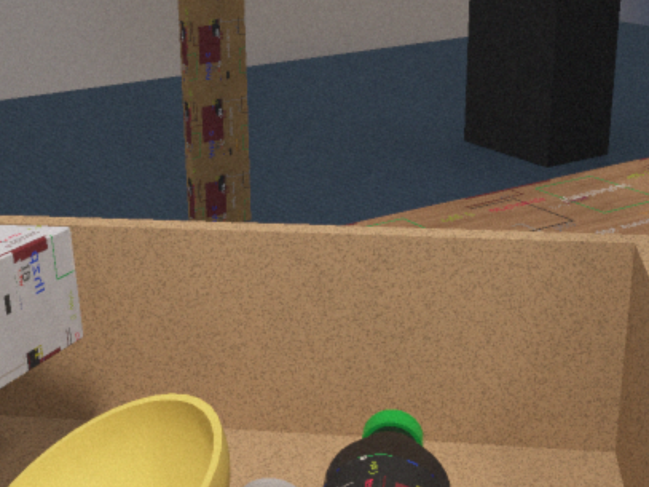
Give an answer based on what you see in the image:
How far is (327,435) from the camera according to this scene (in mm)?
612

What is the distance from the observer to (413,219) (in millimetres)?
962

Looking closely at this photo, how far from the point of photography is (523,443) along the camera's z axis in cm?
60.0

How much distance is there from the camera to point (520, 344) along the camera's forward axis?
1.906 ft

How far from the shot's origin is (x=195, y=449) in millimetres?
388

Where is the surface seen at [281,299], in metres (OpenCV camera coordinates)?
(-0.023, 0.029, 0.587)

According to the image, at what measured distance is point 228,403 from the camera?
2.009 ft

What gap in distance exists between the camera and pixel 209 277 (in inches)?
23.14

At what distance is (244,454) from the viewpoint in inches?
23.34

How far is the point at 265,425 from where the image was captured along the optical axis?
2.016 feet

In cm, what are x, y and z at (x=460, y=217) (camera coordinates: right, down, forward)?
(11.6, -2.2, 96.5)

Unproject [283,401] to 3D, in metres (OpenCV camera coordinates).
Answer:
(-0.023, 0.086, 0.608)
